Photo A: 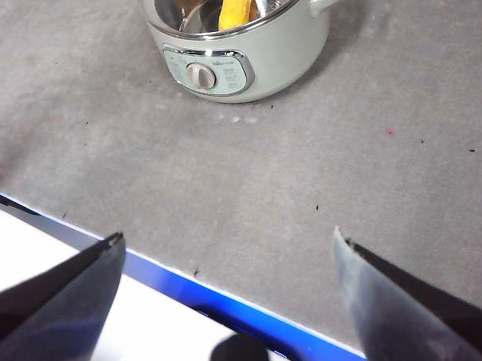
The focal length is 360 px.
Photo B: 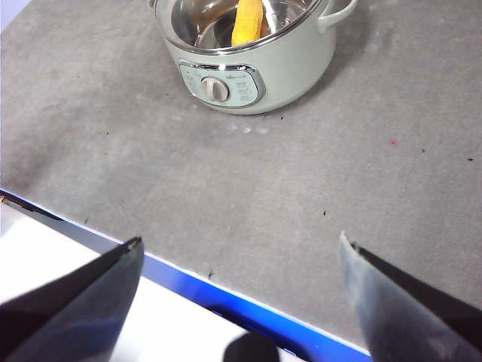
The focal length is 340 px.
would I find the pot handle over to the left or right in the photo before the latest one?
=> Right
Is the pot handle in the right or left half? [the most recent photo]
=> Right
